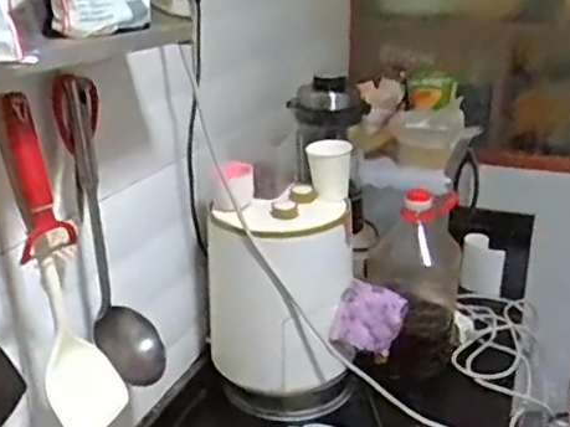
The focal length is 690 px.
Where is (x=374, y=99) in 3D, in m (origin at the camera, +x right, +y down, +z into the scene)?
(0.280, -0.356, 2.158)

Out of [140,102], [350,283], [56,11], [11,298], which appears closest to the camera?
[56,11]

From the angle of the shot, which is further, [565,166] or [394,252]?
[565,166]

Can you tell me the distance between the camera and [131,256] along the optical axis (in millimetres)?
1143

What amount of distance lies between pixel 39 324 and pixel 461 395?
0.856 m

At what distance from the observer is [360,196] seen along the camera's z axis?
1475 mm

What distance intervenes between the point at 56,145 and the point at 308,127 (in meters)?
0.667

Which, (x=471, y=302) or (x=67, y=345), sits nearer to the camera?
(x=67, y=345)

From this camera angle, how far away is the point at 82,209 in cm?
82.5

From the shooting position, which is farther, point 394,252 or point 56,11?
point 394,252

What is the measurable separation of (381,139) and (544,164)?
1.225 metres

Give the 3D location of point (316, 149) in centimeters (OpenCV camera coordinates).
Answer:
(5.1, -10.4, 112.3)

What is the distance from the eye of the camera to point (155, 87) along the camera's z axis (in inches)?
40.37

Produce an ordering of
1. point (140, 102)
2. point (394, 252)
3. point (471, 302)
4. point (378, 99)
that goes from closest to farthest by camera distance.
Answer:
1. point (140, 102)
2. point (394, 252)
3. point (471, 302)
4. point (378, 99)

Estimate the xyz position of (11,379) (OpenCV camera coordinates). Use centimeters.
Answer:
(-28.3, 17.2, 72.3)

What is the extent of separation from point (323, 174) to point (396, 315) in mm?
265

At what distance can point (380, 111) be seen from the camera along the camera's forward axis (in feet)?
6.963

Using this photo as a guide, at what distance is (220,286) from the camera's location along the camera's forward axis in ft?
3.772

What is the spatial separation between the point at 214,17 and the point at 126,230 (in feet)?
3.596

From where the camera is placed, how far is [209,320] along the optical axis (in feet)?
4.095

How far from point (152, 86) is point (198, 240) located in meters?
0.304

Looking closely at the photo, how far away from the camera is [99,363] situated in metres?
0.776

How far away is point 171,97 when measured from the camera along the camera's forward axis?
1075 millimetres
